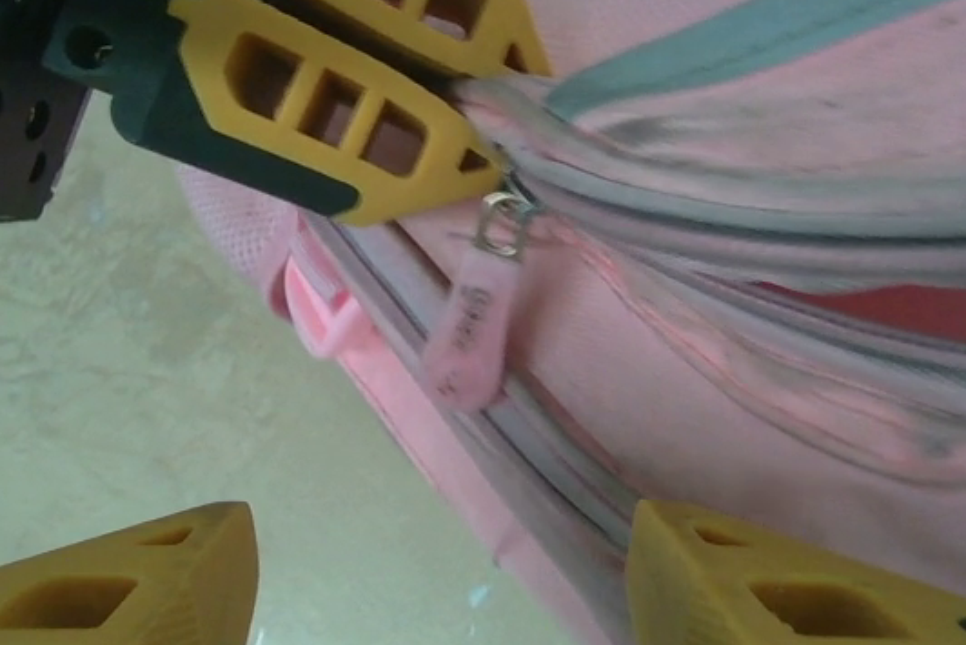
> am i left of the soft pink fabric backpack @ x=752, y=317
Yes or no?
yes
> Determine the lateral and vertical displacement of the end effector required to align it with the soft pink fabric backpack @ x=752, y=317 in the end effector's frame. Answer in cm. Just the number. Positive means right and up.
4, 2
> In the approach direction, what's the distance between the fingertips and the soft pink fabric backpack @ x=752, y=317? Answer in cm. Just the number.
2
